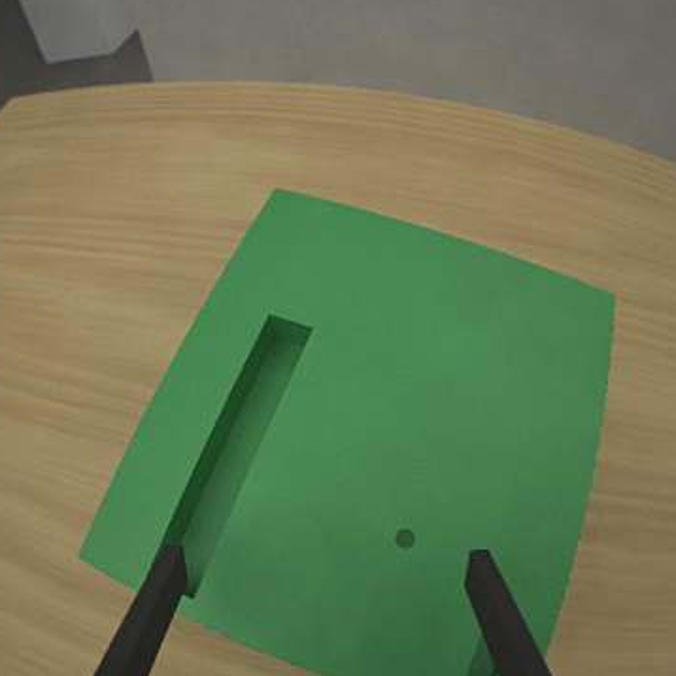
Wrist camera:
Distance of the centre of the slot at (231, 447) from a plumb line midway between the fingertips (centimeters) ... 5 cm
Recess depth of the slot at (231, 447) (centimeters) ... 2 cm
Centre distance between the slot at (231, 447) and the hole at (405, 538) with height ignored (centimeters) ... 6 cm
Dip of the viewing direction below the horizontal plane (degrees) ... 62 degrees
